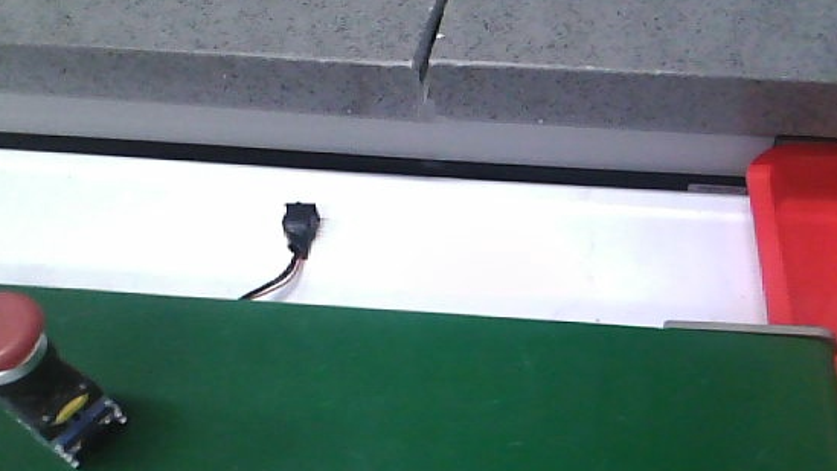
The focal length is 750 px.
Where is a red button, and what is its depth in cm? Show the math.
Position in the image: (19, 319)
Edge pixels: (19, 293), (19, 363)
Apparent size = 363 - 293 = 70 px
Physical size ≈ 2.8 cm
Depth = focal length * physical size / apparent size = 750 * 2.8 / 70 = 30.0 cm
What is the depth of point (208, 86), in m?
0.481
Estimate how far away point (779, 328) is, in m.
0.351
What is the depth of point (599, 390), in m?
0.337
